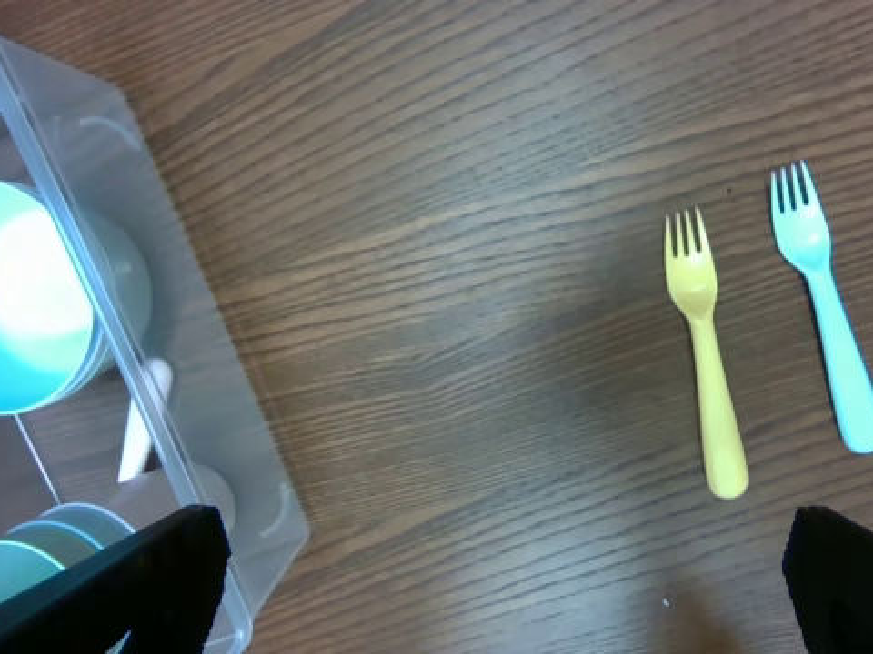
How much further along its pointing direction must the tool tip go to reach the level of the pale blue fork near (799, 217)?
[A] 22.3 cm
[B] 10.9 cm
[A]
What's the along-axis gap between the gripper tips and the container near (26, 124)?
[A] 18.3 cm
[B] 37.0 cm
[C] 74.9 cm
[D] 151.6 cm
[A]
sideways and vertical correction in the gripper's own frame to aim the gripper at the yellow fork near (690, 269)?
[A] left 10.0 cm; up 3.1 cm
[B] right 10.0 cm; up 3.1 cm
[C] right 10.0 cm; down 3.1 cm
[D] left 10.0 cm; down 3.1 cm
[C]
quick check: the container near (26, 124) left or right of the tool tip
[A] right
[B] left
[B]
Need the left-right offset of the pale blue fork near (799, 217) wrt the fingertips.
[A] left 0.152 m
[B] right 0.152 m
[B]
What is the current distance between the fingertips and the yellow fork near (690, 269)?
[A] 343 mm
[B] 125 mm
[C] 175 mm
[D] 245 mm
[D]
